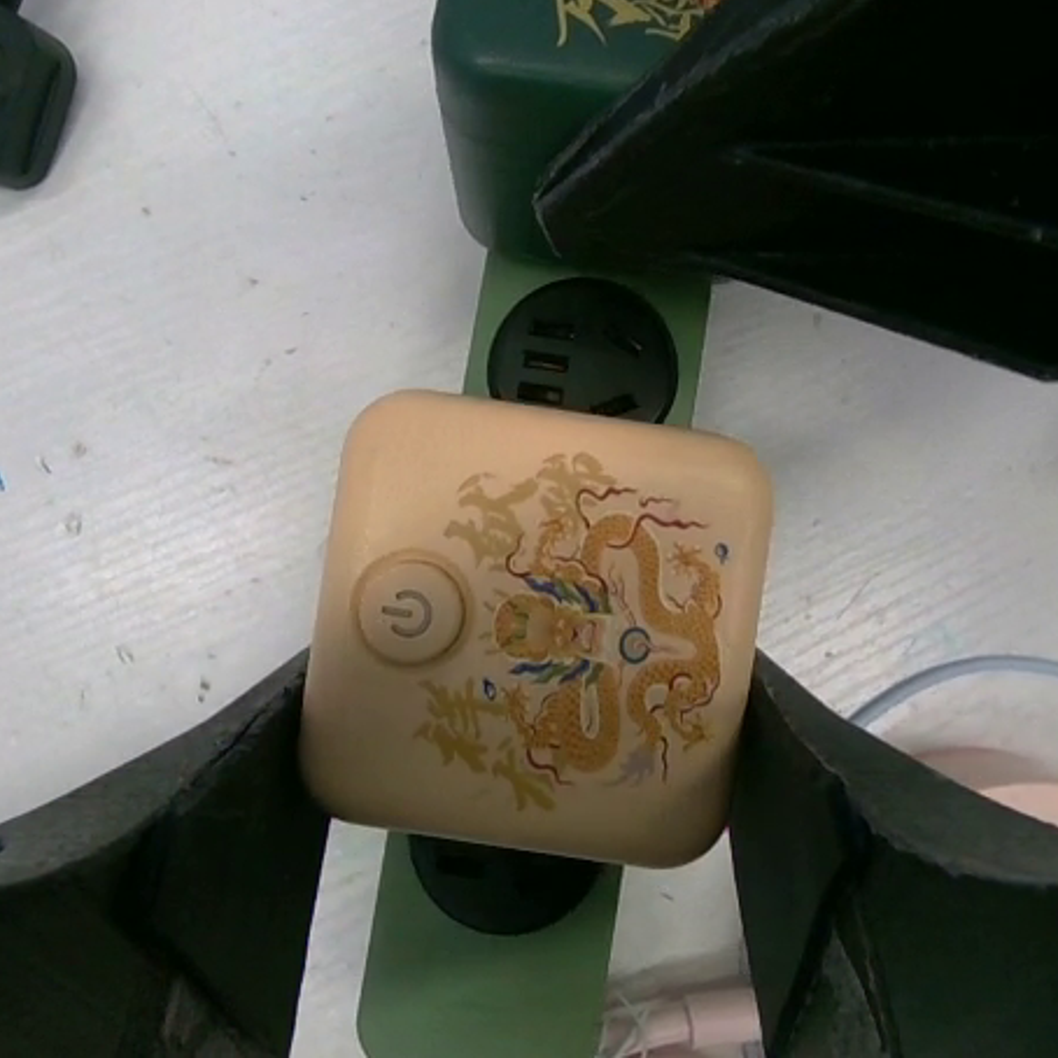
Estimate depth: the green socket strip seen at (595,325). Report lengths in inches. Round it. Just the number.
6
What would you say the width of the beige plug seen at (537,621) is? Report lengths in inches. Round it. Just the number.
2
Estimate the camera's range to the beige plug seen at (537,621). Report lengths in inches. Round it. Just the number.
4
